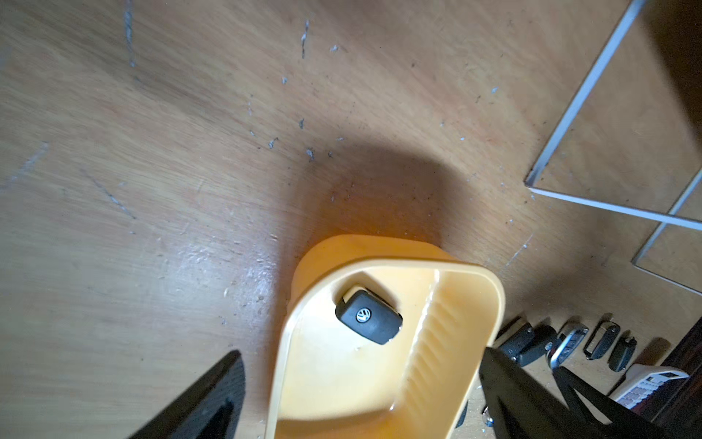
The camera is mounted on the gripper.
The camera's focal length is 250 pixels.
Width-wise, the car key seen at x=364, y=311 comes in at 3.6cm.
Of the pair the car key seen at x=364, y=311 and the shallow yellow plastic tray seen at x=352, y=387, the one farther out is the shallow yellow plastic tray.
